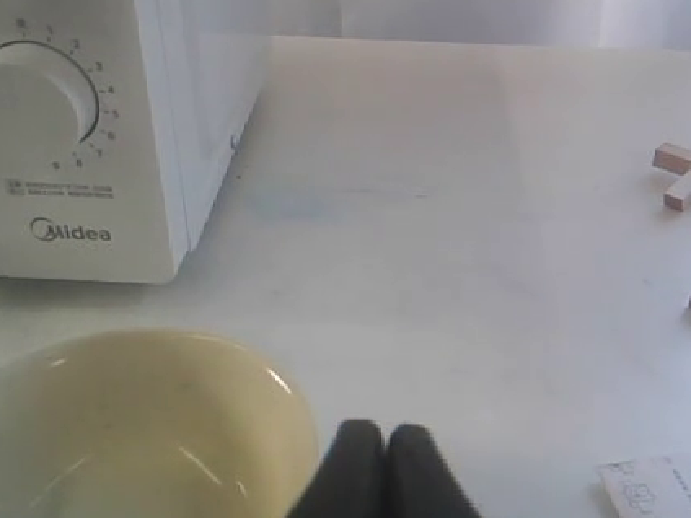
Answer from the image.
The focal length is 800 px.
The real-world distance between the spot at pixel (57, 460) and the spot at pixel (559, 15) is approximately 23.6 inches.
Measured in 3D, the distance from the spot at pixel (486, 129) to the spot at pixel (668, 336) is 9.2 inches.
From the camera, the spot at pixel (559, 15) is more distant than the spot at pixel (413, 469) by 24.6 inches.
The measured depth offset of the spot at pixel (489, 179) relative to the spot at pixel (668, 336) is 5.1 inches.
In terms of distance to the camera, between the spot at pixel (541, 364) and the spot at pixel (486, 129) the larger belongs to the spot at pixel (486, 129).
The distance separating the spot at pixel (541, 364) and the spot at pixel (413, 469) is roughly 10.7 inches.
